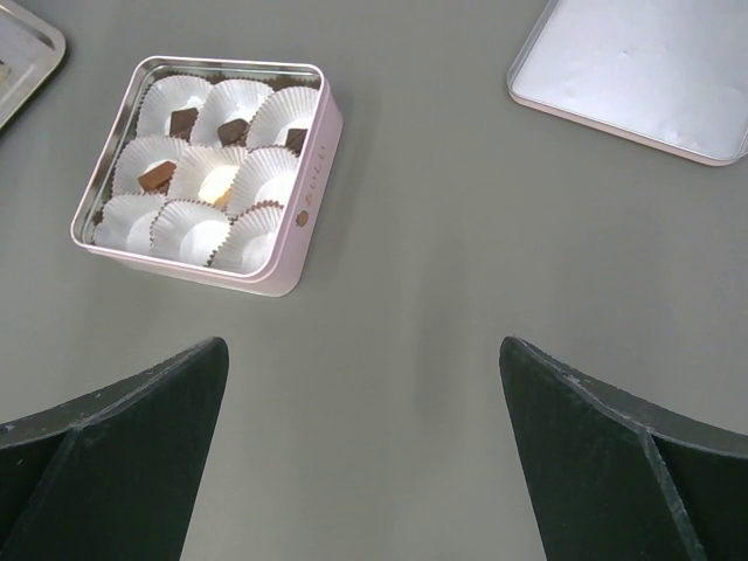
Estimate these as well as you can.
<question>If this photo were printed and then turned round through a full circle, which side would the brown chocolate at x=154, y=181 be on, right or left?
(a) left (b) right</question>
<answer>a</answer>
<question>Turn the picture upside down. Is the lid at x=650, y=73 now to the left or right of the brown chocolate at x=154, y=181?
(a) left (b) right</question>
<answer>a</answer>
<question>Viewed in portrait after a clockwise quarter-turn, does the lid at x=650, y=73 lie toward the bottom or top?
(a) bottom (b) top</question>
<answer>a</answer>
